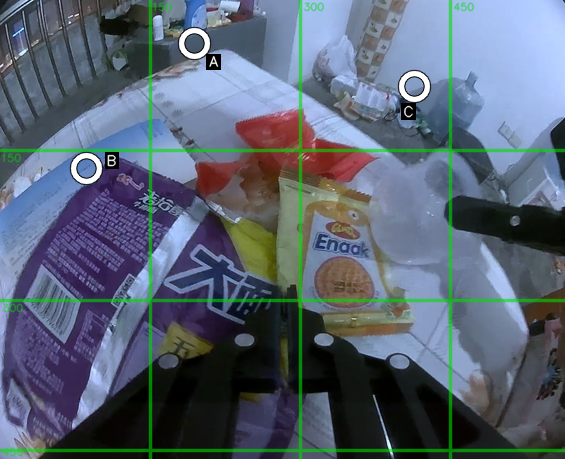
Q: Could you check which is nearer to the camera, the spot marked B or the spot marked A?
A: spot marked B
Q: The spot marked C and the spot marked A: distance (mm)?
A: 1310
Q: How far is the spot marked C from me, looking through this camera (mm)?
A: 1187
